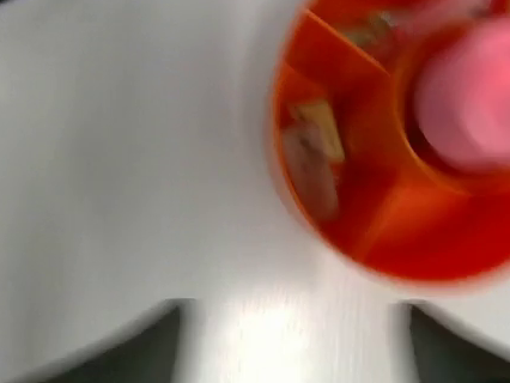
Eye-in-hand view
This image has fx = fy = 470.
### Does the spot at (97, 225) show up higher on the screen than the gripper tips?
Yes.

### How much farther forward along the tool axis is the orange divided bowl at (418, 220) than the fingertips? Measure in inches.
Close to 4.0 in.

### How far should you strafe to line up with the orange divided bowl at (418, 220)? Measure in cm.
Roughly 7.0 cm to the right for the orange divided bowl at (418, 220).

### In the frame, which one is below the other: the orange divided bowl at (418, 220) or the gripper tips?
In the frame, the gripper tips are below the orange divided bowl at (418, 220).

